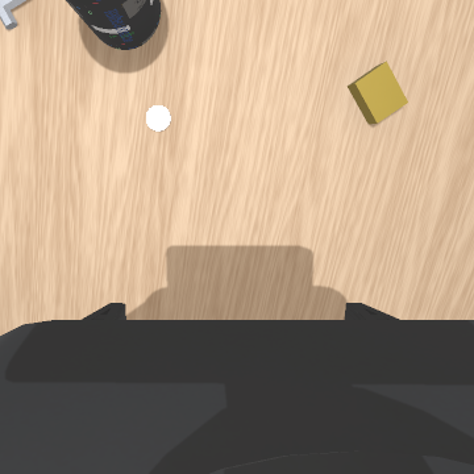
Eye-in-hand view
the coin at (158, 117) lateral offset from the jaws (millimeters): left by 44
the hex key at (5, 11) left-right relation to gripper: left
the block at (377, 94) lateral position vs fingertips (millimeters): right by 115
